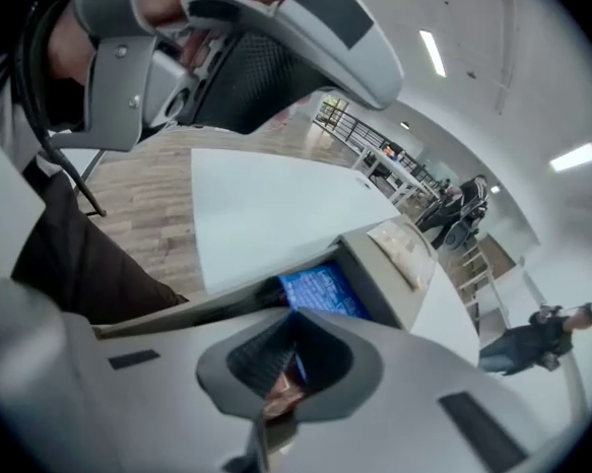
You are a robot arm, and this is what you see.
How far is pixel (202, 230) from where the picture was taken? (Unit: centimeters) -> That's 16.4 centimeters.
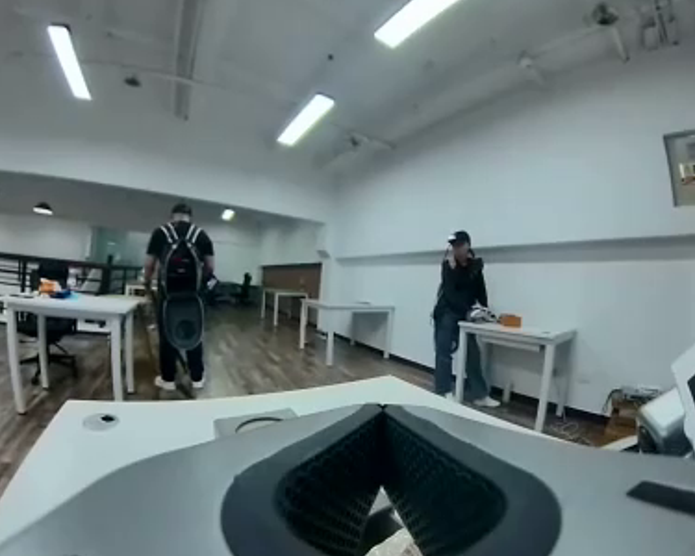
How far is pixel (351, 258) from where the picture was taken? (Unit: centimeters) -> That's 466.7 centimeters.
